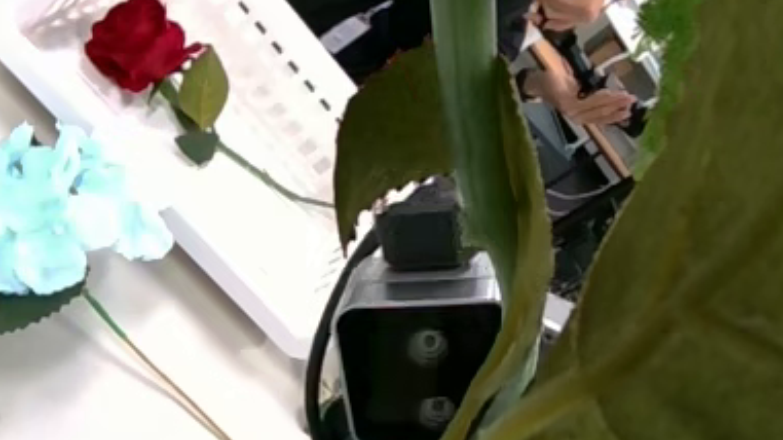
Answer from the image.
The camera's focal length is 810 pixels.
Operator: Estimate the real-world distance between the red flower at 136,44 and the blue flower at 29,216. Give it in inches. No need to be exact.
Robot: 10 in
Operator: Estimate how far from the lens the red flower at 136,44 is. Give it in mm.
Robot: 644 mm
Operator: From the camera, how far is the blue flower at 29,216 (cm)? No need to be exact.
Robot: 44 cm
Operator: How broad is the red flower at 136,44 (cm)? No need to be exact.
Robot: 7 cm
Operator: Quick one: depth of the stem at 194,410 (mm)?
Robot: 566 mm
